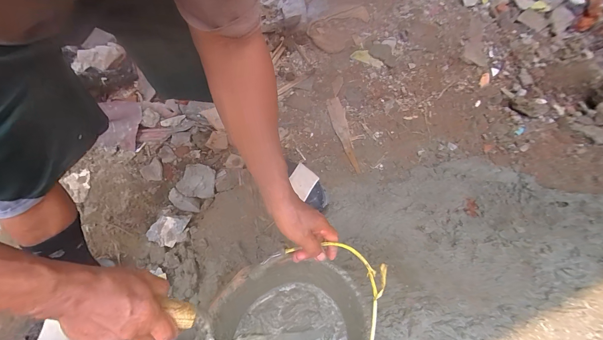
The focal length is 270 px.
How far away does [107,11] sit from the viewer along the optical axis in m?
0.38

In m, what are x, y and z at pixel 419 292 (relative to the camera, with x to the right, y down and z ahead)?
(0.275, 0.285, 0.622)

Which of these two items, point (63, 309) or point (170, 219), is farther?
point (170, 219)

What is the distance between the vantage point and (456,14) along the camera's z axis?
108.4 centimetres

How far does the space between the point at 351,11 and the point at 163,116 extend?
856mm

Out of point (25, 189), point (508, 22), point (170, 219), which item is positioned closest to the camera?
point (25, 189)

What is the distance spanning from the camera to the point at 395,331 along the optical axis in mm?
575

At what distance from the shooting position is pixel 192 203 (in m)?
0.79

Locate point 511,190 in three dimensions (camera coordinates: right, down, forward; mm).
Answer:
(592, 57, 750)

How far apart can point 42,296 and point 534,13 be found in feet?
5.37

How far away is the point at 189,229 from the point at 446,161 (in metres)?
0.79

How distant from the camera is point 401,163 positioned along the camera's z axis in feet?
2.69

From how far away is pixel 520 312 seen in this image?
23.21 inches

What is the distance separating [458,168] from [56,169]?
971 millimetres

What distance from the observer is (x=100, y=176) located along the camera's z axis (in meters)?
0.81

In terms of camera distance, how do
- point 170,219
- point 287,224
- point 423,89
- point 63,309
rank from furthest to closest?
point 423,89 → point 170,219 → point 287,224 → point 63,309

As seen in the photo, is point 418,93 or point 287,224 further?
point 418,93

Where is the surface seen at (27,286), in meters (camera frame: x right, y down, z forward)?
(-0.242, 0.103, 0.236)

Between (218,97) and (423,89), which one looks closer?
(218,97)

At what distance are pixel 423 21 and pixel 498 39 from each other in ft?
1.00

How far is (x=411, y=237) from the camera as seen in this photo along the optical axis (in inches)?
27.25

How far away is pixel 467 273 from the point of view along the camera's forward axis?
65.0 cm

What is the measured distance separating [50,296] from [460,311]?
0.71m
